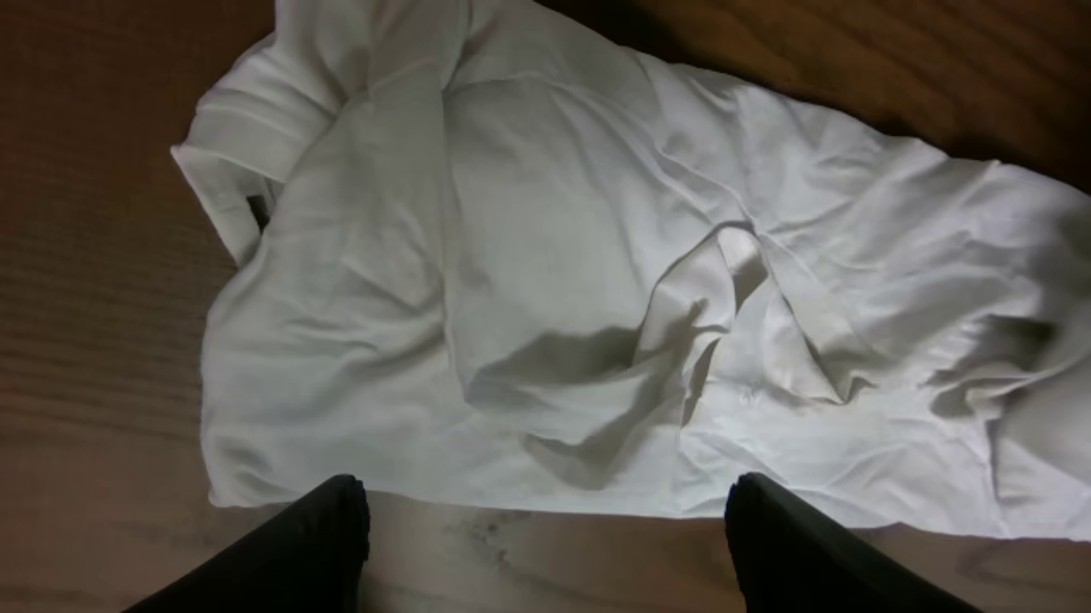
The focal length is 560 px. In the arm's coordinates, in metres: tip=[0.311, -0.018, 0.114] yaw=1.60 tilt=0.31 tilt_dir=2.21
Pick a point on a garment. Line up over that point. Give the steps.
Garment: at (611, 288)
Going straight down, the gripper lands at: (473, 330)
Error right in the image: about 0.047 m
Error up in the image: about 0.012 m
Image right, in the arm's axes = (cos(yaw), sin(yaw)) = (cos(1.60), sin(1.60)) = (-0.029, 1.000)
Image up, in the arm's axes = (-sin(yaw), cos(yaw)) = (-1.000, -0.029)
Move = error right * image right + error up * image up = 0.047 * (-0.029, 1.000) + 0.012 * (-1.000, -0.029) = (-0.013, 0.047) m
Goal = tip + move = (0.311, -0.018) + (-0.013, 0.047) = (0.298, 0.029) m
Length of the move = sqrt((-0.013)^2 + 0.047^2) = 0.049 m
Lined up to begin with (within 0.02 m)? 0.049 >= 0.02, so no
